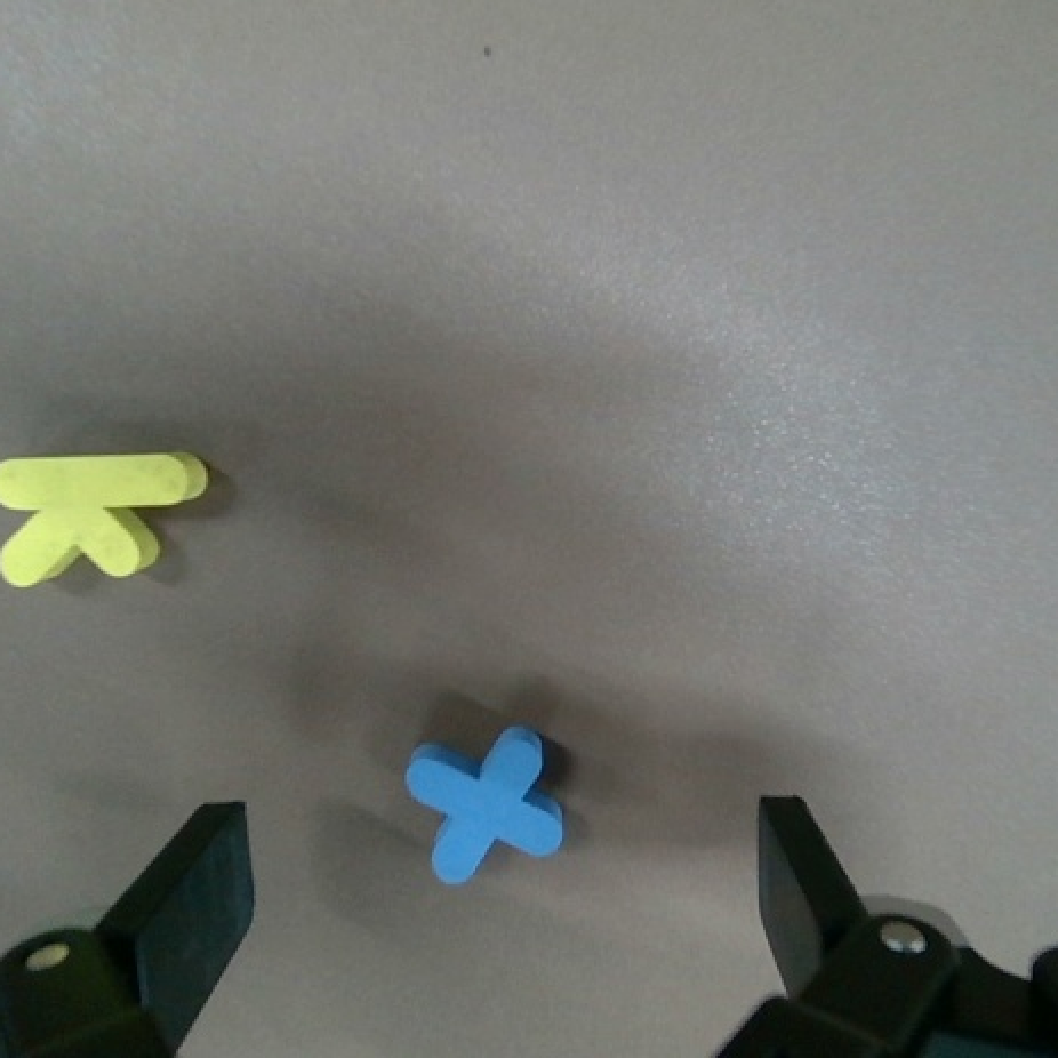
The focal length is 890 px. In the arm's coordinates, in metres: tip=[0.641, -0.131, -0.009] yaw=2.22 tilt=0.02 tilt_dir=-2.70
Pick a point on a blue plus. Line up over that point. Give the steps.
Blue plus: at (490, 800)
Spot straight below the gripper: (504, 835)
Gap right in the picture ≈ -0.002 m
Gap up in the picture ≈ 0.010 m
Picture right, in the arm's axes = (cos(yaw), sin(yaw)) = (cos(2.22), sin(2.22)) = (-0.605, 0.797)
Picture up, in the arm's axes = (-sin(yaw), cos(yaw)) = (-0.797, -0.605)
Move = gap right × picture right + gap up × picture up = -0.002 × (-0.605, 0.797) + 0.010 × (-0.797, -0.605) = (-0.007, -0.008) m
New position = tip + move = (0.641, -0.131) + (-0.007, -0.008) = (0.634, -0.139) m
Length of the move = √((-0.007)² + (-0.008)²) = 0.011 m
Lined up before moving (within 0.02 m)? 0.011 < 0.02, so yes
